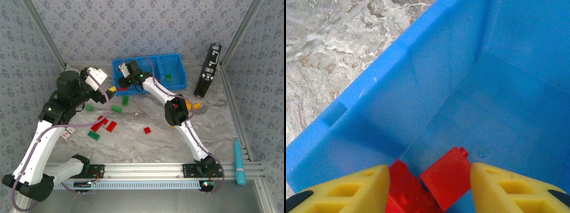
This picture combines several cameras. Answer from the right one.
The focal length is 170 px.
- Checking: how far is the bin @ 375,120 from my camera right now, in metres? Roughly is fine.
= 0.10
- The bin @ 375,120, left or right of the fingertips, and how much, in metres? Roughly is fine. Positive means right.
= -0.03
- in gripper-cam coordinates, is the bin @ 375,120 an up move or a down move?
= up
